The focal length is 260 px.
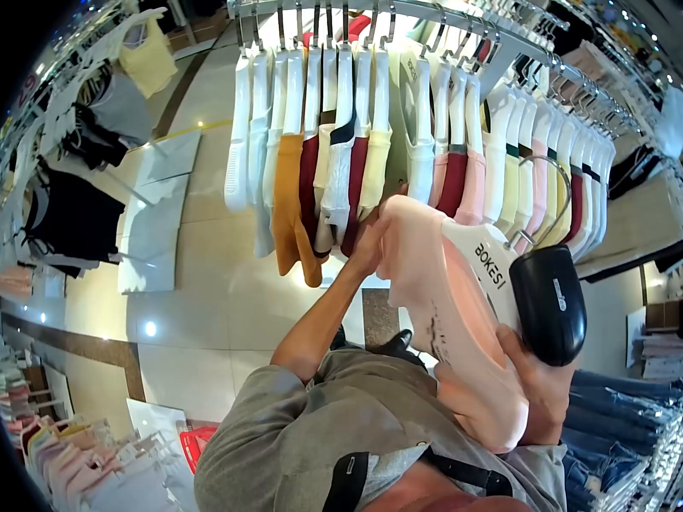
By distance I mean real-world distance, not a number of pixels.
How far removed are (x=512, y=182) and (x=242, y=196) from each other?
0.398 meters

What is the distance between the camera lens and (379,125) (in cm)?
32.3

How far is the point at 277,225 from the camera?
0.367m

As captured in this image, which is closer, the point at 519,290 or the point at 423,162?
the point at 519,290

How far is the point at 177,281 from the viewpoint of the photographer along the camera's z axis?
1.564 meters

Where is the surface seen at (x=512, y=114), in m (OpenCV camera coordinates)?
(0.252, -0.229, 0.297)

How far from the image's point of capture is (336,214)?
35.3cm

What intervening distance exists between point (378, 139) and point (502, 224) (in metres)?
0.229

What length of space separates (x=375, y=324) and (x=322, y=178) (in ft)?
4.213

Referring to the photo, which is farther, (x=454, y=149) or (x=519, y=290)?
(x=454, y=149)

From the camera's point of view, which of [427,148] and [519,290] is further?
[427,148]

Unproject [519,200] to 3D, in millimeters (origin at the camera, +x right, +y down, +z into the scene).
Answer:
(271, -93, 333)

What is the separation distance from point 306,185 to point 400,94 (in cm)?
24.6

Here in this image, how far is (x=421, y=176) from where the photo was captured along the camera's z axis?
13.77 inches

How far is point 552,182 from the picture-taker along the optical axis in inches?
12.69

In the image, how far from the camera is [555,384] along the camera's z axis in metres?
0.161

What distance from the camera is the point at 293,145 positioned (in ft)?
1.045

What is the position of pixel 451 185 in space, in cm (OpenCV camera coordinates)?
(15.6, -10.5, 34.8)

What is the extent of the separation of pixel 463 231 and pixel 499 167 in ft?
0.529

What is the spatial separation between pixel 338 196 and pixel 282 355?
266mm

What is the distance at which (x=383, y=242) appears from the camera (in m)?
0.440
